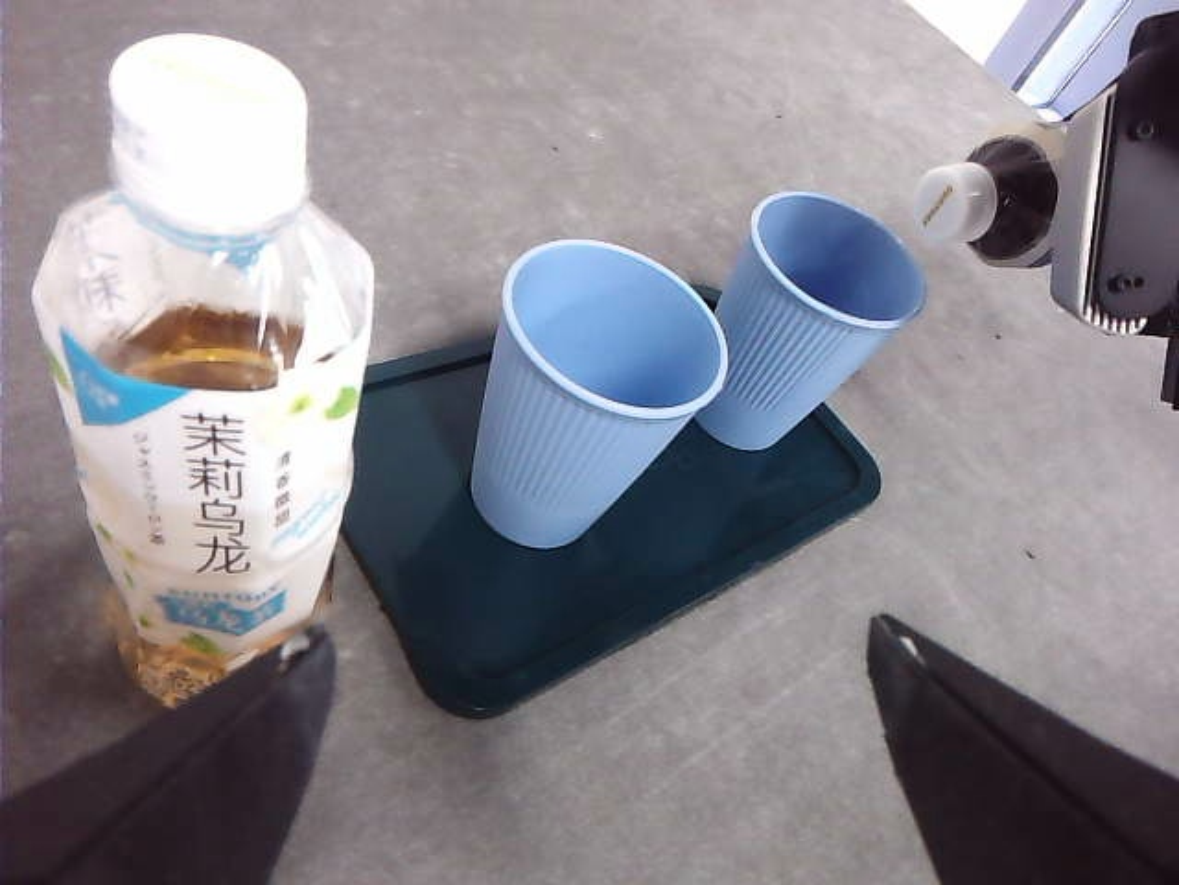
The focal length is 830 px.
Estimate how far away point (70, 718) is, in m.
0.264
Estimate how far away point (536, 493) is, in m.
0.314
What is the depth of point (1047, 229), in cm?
29.7
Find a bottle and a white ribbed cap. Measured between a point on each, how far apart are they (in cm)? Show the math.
Bottle: at (203, 303), depth ≈ 15.1 cm
White ribbed cap: at (210, 115), depth ≈ 13.4 cm
Difference across the image ≈ 2.9 cm
Depth difference = 15.1 − 13.4 = 1.7 cm
Straight-line distance = √(difference across the image² + depth difference²) = √(2.9² + 1.7²) = 3.4 cm
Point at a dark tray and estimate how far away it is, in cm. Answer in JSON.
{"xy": [498, 618], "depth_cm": 32.8}
